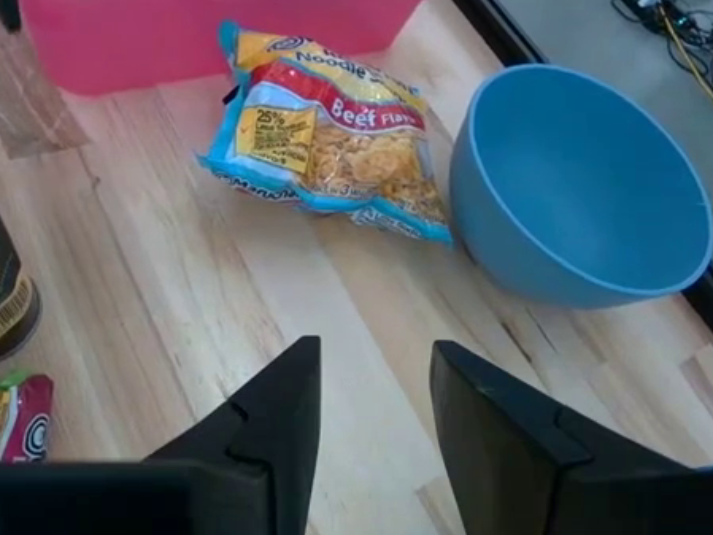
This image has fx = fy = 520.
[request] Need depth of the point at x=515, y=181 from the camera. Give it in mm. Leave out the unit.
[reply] 346
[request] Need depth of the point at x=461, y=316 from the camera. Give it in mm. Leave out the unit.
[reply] 298
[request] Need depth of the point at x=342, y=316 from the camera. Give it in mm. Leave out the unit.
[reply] 273
